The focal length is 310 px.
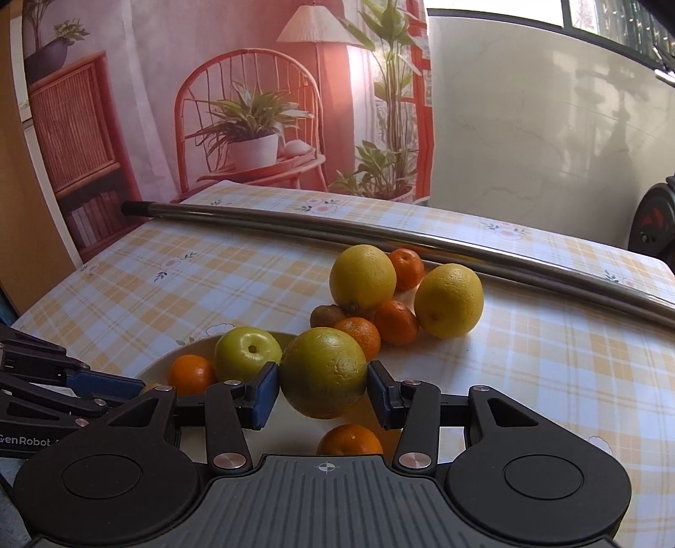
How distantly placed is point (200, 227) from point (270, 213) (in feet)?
0.438

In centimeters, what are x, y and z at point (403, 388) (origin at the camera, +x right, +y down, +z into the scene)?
(2.6, 3.1, 9.9)

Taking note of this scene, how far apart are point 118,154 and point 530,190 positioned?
1461 millimetres

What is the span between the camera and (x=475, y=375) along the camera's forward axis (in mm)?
206

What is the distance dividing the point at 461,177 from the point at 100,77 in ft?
4.369

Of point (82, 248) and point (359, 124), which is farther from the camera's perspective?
point (359, 124)

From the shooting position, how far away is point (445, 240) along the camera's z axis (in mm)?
302

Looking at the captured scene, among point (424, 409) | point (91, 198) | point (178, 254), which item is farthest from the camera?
point (91, 198)

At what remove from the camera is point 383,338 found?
0.758 ft

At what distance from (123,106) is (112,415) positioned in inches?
29.44

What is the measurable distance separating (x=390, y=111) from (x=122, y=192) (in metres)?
0.839

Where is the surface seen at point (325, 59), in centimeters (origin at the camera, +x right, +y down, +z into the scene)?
(0.3, -66.1, 70.0)

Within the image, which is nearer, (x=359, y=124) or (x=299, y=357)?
(x=299, y=357)

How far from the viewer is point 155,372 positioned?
0.203 metres

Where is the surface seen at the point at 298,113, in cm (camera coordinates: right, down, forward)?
(-7.1, -49.8, 75.7)

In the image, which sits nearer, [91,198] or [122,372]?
[122,372]

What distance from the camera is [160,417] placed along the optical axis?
0.069m

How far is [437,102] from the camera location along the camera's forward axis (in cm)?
100.3

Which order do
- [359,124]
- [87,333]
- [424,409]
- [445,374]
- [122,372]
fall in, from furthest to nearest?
[359,124], [87,333], [122,372], [445,374], [424,409]

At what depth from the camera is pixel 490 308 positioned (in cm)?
25.8

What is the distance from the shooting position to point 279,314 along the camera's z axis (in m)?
0.281

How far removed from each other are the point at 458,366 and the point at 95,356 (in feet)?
1.095

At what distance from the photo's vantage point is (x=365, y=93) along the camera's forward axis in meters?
0.821
